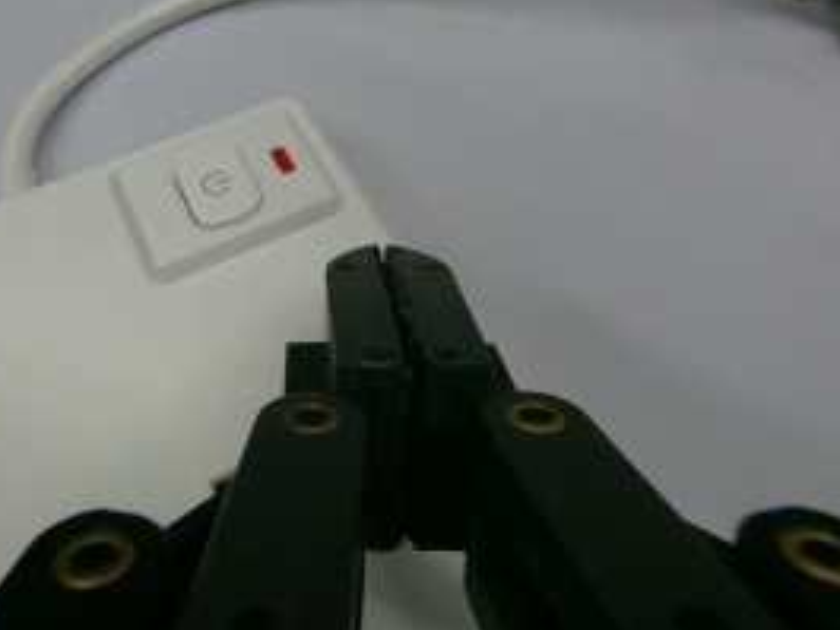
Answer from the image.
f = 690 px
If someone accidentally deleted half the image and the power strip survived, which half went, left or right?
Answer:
right
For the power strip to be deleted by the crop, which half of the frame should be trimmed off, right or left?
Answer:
left
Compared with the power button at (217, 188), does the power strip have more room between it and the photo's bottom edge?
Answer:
no
